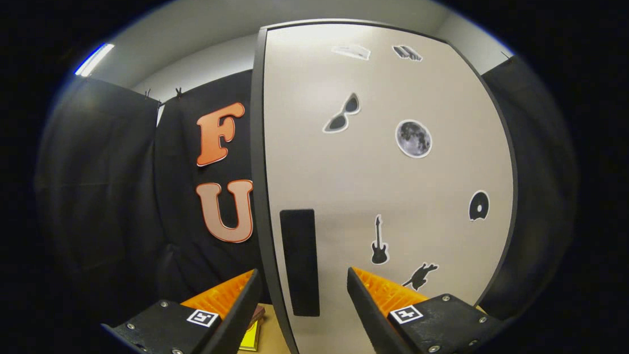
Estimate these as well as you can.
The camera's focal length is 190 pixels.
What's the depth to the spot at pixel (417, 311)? 0.057 m.
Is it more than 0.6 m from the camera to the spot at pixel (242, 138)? Yes.
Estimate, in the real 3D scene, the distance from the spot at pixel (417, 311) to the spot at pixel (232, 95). 1.054 m.
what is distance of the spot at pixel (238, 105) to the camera 0.771 m.
